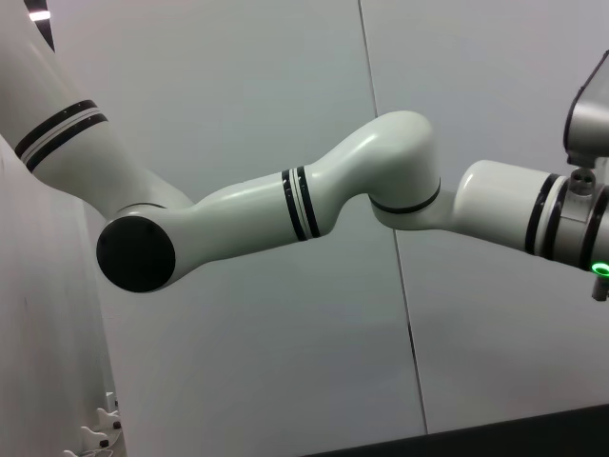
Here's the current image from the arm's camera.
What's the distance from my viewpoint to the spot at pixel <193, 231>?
17.9 in
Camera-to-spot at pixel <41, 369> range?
108.3 in
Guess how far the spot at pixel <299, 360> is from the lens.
29.8 in
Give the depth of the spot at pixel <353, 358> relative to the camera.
29.9 in
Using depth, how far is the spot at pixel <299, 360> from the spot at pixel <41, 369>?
94.8 in
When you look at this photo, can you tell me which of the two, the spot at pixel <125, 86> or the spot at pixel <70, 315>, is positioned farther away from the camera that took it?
The spot at pixel <70, 315>
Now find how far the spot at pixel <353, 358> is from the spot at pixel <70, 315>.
109.4 in
